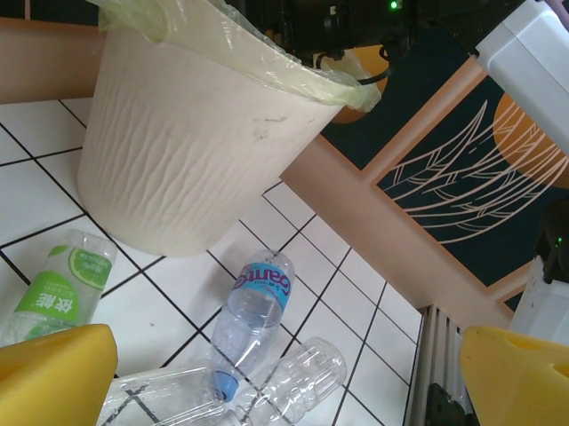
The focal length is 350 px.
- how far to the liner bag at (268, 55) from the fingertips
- 22.6 centimetres, roughly.
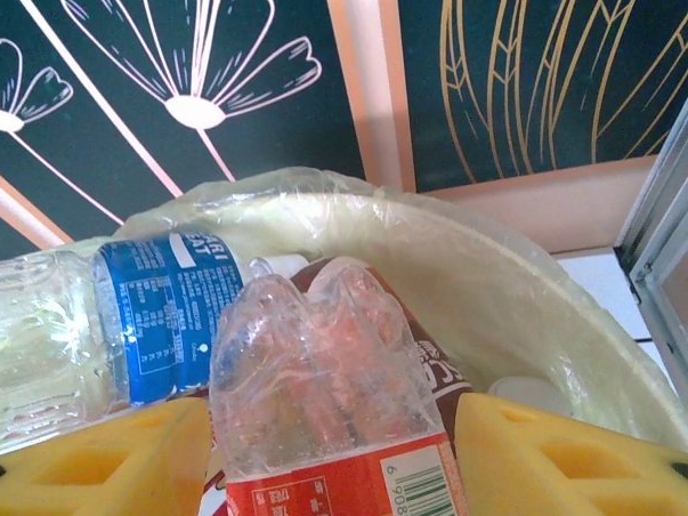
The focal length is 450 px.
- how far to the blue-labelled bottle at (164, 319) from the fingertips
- 8.4 centimetres, roughly.
